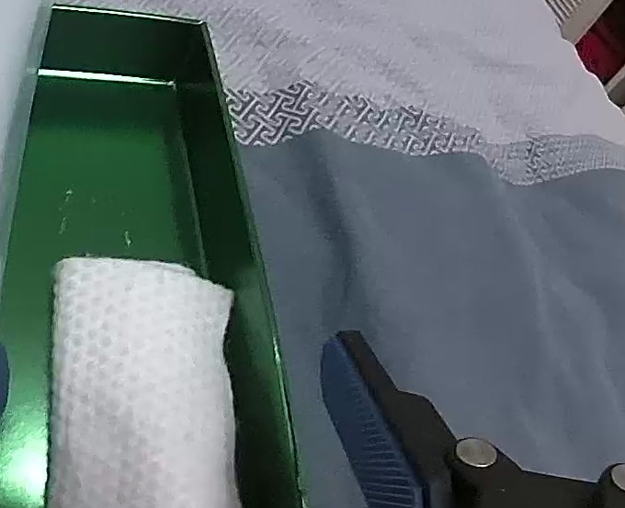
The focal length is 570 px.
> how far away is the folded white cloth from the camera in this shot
141 mm.
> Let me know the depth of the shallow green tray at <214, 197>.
195 mm.
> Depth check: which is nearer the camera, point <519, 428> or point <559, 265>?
Point <519, 428>.
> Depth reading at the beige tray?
Not in this picture.
